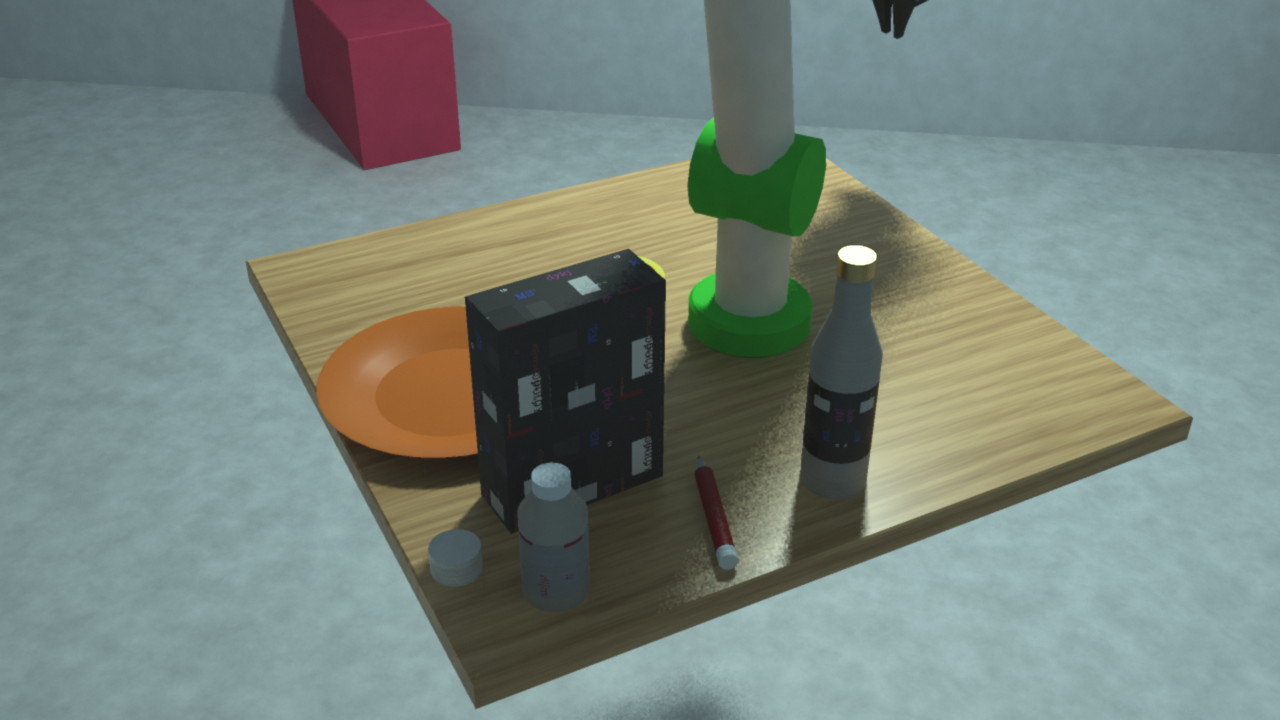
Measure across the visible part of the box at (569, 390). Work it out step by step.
Real size ≈ 16.3 cm
Endpoints: (473, 399), (663, 383)
Size in pixels = √((663 − 473)² + (399 − 383)²) = 191 px
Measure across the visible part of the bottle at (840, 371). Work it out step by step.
Real size ≈ 5.8 cm
Endpoints: (809, 368), (879, 375)
Size in pixels = √((879 − 809)² + (375 − 368)²) = 70 px
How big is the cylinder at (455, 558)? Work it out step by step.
Real size ≈ 4.6 cm
Endpoints: (452, 530), (458, 585)
Size in pixels = √((458 − 452)² + (585 − 530)²) = 55 px
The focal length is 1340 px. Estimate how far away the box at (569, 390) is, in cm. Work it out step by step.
Depth = focal length × real size / size in pixels = 1340 × 16.3 / 191 = 114.4 cm
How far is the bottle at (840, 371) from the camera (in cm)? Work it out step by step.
Depth = focal length × real size / size in pixels = 1340 × 5.8 / 70 = 111.0 cm
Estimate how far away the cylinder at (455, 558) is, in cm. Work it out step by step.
Depth = focal length × real size / size in pixels = 1340 × 4.6 / 55 = 112.1 cm
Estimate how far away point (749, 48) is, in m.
1.168
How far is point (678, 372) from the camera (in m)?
1.349
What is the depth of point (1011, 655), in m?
2.153
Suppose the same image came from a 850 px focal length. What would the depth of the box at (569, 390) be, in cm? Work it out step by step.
Depth = focal length × real size / size in pixels = 850 × 16.3 / 191 = 72.5 cm
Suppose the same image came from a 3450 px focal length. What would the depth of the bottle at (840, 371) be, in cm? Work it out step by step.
Depth = focal length × real size / size in pixels = 3450 × 5.8 / 70 = 285.9 cm
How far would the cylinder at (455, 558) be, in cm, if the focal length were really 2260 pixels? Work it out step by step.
Depth = focal length × real size / size in pixels = 2260 × 4.6 / 55 = 189.0 cm
